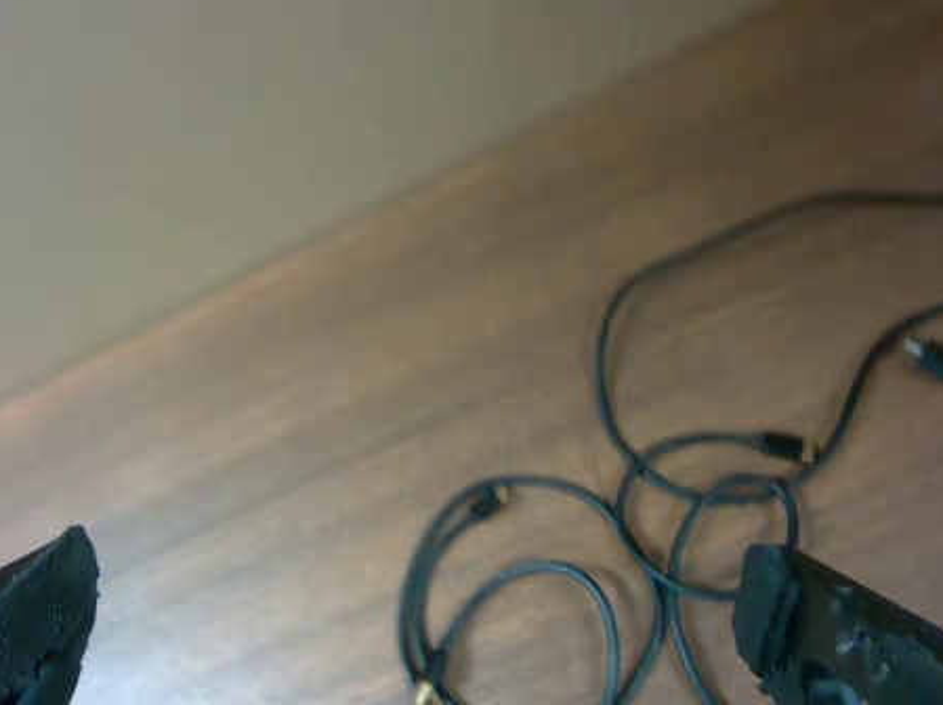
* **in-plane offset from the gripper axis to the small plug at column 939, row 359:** Right 29.3cm / down 10.7cm
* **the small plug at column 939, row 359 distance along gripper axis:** 27.4cm
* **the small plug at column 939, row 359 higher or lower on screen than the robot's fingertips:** Higher
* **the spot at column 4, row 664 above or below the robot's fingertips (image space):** Below
